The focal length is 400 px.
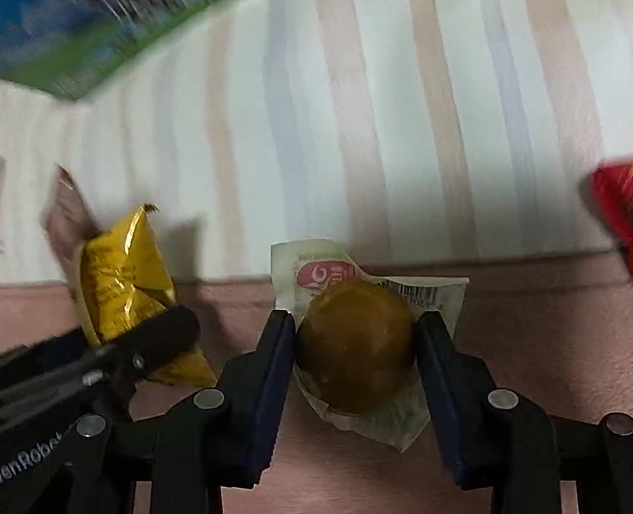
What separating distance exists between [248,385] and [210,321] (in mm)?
145

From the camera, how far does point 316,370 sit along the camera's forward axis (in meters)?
0.111

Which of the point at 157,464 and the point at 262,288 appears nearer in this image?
the point at 157,464

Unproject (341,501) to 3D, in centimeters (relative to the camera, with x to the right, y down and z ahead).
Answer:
(1.0, 13.8, 19.7)

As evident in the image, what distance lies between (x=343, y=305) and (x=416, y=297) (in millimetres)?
27

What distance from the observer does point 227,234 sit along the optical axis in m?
0.211

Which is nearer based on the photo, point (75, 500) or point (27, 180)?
point (75, 500)

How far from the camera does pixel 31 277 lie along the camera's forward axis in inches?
12.44

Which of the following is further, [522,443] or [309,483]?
[309,483]

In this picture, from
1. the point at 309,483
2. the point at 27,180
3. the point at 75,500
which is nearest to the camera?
the point at 75,500

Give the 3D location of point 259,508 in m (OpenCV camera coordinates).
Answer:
(-0.040, 0.164, 0.225)

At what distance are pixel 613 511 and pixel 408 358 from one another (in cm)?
7.1

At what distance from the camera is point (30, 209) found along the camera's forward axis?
0.308 meters

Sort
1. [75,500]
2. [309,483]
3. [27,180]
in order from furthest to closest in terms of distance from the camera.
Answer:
[27,180], [309,483], [75,500]

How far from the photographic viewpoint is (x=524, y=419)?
0.212ft

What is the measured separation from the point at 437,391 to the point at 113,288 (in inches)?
6.71

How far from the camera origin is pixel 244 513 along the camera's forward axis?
0.234 metres

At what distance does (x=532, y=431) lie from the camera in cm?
6.1

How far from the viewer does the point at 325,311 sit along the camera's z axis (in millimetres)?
110

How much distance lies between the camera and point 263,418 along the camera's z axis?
8.0 cm

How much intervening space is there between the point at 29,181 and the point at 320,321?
0.348 meters

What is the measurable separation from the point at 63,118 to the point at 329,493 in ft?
1.116

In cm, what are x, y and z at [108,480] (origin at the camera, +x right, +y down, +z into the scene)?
(-3.8, 4.1, 5.8)
